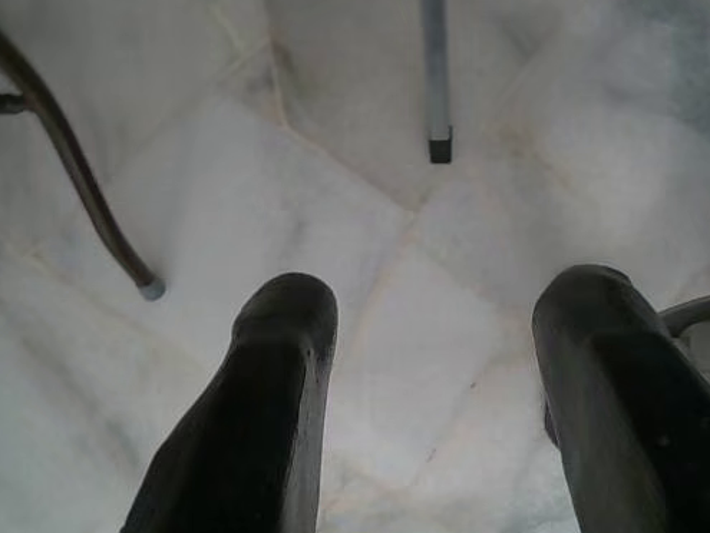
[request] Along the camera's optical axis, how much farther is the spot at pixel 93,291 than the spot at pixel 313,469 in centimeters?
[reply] roughly 58.2 centimetres
